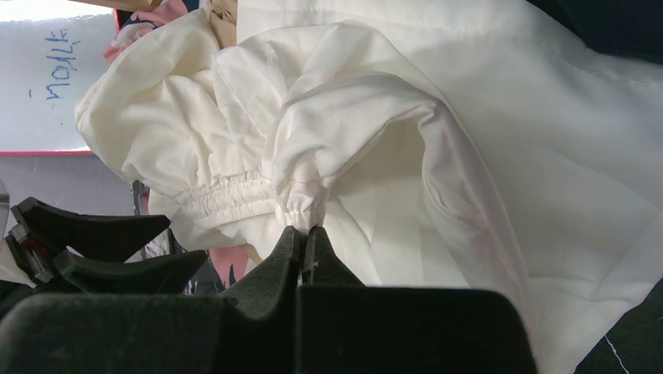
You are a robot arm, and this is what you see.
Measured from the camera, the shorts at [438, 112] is 15.5 cm away.
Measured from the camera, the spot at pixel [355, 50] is 21.1 cm away.
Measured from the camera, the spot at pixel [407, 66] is 20.6 cm away.
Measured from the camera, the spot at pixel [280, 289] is 8.0 cm away.
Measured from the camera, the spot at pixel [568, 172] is 18.4 cm away.
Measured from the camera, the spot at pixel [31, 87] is 57.9 cm away.
